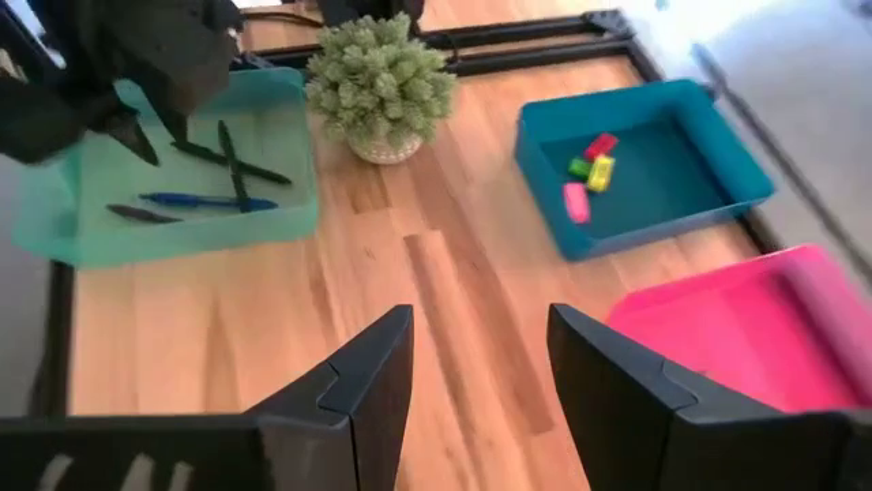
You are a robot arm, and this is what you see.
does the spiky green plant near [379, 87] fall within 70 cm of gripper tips yes
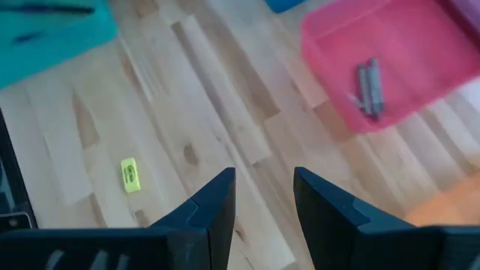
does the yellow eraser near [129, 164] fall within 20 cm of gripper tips no
